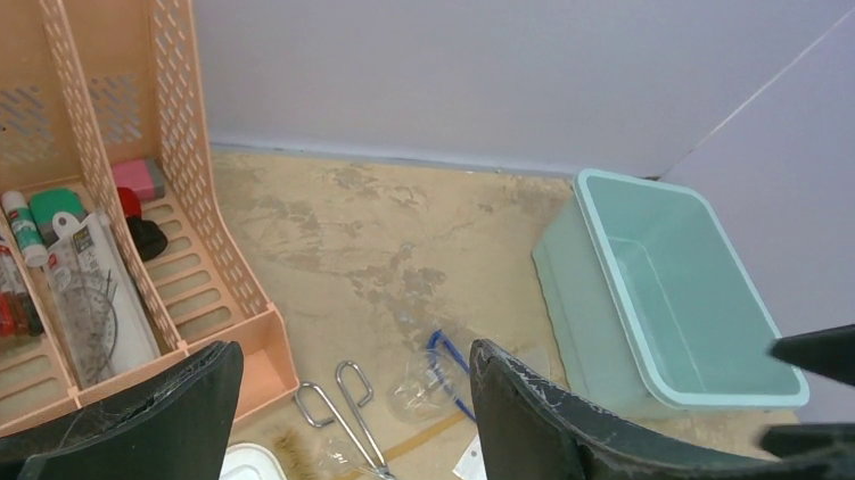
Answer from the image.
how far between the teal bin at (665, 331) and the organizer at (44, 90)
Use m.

0.77

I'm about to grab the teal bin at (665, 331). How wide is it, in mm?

250

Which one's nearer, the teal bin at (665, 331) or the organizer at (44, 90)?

organizer

